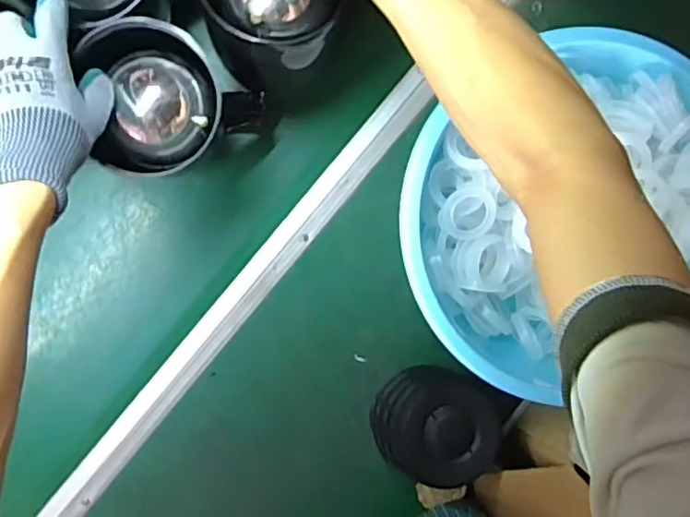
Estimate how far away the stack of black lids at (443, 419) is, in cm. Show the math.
Opposite edges: (369, 424), (502, 424)
Actual size ≈ 15.2 cm
Apparent size = 502 − 369 = 133 px
Focal length ≈ 590 px
Distance = focal length × actual size / apparent size = 590 × 15.2 / 133 = 67.4 cm
